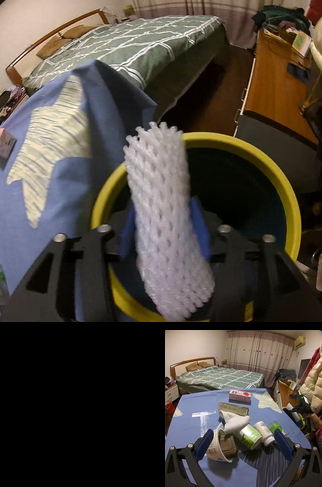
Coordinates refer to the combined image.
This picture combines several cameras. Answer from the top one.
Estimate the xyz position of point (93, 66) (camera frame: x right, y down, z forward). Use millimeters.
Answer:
(-117, -164, 209)

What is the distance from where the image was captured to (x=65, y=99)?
193 mm

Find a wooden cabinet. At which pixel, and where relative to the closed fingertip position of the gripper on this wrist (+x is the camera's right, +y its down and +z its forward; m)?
[277, 94], offset (0.380, -0.261, 0.231)

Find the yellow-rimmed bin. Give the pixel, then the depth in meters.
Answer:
[277,168], 0.138 meters

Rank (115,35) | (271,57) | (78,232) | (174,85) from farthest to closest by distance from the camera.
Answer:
(115,35) > (174,85) > (271,57) > (78,232)

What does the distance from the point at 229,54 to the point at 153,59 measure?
1827 mm

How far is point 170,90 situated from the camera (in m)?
0.809

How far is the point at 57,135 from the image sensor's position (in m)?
0.158

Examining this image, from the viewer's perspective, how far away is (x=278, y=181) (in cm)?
13.4

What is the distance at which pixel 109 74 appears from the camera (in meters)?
0.238

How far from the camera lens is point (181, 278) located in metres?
0.071

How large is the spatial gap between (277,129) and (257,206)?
27.7 cm

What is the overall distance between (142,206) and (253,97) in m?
0.455

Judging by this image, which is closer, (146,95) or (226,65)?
(146,95)

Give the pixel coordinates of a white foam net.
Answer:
(157, 168)

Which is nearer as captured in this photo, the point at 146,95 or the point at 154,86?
the point at 146,95

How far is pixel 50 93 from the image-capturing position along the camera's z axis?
0.677ft

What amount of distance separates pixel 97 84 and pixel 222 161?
223 millimetres

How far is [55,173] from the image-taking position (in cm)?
13.3

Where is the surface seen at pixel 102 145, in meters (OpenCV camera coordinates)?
(-0.086, -0.023, 0.213)
